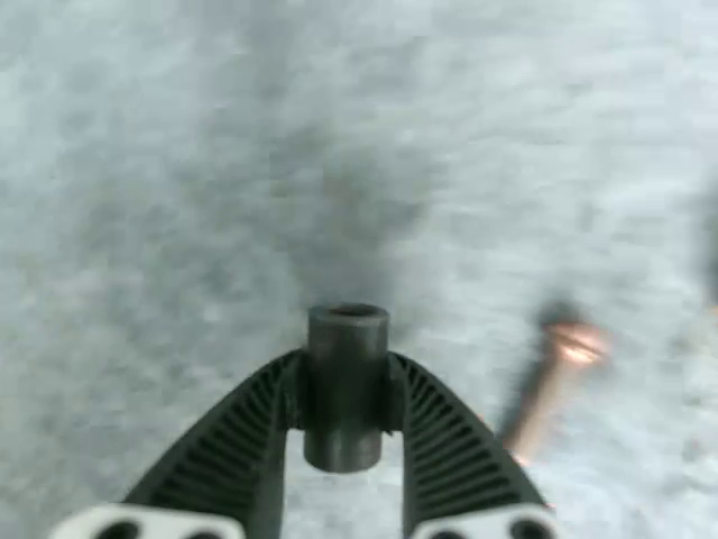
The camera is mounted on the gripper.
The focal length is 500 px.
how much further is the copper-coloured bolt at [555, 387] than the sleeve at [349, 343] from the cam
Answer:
4.8 centimetres
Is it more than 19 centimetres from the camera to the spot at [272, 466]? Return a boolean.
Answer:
False
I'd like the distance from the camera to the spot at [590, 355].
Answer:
16.4 centimetres
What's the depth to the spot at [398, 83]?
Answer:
17.2 centimetres
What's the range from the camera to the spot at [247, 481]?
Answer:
8.4 centimetres
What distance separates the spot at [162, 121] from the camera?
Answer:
16.4 centimetres
